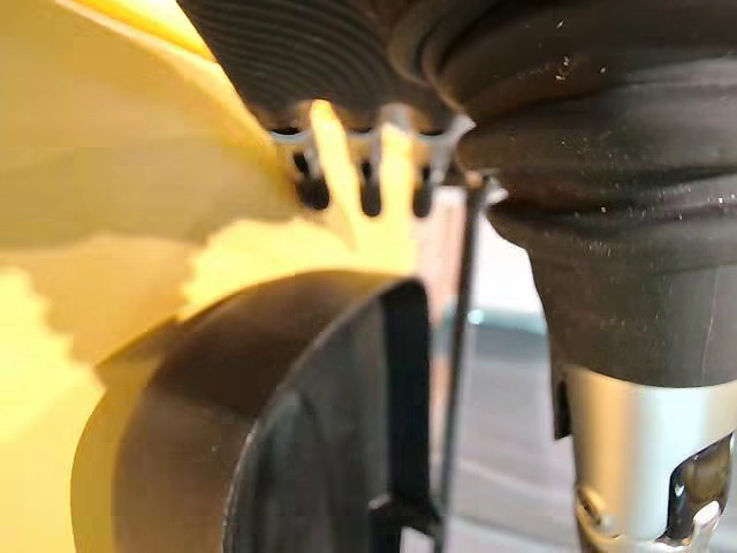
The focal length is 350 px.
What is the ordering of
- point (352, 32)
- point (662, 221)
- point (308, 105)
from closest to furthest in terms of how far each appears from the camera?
point (662, 221) < point (352, 32) < point (308, 105)

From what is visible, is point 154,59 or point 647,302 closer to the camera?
point 647,302

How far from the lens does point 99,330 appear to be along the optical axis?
8.5cm

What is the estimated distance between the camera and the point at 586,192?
47mm

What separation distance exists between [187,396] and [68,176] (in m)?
0.054

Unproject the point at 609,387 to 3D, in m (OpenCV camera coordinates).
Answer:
(0.034, 0.015, 0.052)

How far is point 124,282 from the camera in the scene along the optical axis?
0.086 m

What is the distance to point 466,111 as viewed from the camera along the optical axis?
0.192ft

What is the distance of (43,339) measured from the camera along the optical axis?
7.7 centimetres

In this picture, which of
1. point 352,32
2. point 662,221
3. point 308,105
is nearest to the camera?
point 662,221

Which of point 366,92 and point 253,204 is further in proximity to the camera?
point 253,204

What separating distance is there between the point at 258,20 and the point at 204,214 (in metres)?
0.056

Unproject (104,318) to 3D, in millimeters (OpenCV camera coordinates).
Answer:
(-66, 8, 85)

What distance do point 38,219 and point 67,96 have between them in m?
0.026

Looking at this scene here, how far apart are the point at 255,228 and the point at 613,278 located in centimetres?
10.6

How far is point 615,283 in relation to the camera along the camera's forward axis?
48 mm

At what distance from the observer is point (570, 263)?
51 millimetres

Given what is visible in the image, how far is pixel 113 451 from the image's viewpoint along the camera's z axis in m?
0.084

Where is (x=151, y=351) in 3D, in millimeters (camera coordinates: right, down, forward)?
(-59, 17, 92)

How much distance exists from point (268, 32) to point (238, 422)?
79 mm

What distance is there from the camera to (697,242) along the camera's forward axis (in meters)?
0.043

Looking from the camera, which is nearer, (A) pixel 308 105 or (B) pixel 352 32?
(B) pixel 352 32

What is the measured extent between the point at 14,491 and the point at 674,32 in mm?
141
